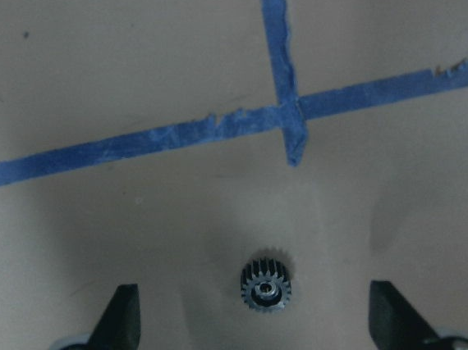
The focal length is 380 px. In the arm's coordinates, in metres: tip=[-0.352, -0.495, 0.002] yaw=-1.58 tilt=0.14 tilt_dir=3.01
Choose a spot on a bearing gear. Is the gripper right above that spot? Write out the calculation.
Bearing gear: at (264, 279)
Going straight down, the gripper lands at: (251, 285)
Error right in the image ≈ 0.006 m
Error up in the image ≈ 0.002 m
Image right, in the arm's axes = (cos(yaw), sin(yaw)) = (cos(-1.58), sin(-1.58)) = (-0.009, -1.000)
Image up, in the arm's axes = (-sin(yaw), cos(yaw)) = (1.000, -0.009)
Move = error right × image right + error up × image up = 0.006 × (-0.009, -1.000) + 0.002 × (1.000, -0.009) = (0.002, -0.006) m
Target = tip + move = (-0.352, -0.495) + (0.002, -0.006) = (-0.350, -0.501) m
Length of the move = √(0.002² + (-0.006)²) = 0.006 m
Lined up (within 0.02 m)? 0.006 < 0.02, so yes
